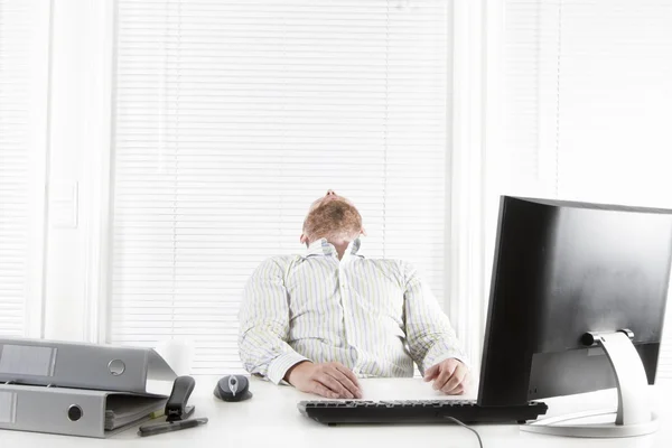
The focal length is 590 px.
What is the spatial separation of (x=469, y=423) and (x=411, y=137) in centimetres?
174

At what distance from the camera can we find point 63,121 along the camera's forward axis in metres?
2.52

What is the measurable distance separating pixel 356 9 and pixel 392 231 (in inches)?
40.6

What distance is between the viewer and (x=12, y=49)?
2.61 metres

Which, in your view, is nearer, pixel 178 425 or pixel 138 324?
pixel 178 425

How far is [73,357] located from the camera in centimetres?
108

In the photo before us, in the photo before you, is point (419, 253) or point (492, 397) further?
point (419, 253)

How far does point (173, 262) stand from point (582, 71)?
207 cm

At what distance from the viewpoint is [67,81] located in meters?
2.52

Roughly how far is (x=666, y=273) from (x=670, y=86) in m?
1.83

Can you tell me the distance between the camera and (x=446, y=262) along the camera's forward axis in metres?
2.70

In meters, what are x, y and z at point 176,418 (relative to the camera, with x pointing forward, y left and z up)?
(1.12, 0.30, -0.37)

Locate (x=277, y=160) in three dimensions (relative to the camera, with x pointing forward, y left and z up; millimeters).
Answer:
(2678, 267, 288)

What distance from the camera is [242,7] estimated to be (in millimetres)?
2676

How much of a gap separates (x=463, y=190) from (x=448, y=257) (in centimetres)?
31

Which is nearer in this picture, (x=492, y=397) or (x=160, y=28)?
(x=492, y=397)

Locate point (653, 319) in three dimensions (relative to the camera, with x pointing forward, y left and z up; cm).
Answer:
(128, -69, -21)

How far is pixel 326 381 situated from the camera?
140 cm

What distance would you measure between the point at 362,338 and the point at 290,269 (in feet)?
1.21

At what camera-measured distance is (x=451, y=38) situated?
270 centimetres

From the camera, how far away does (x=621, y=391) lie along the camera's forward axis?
116 centimetres
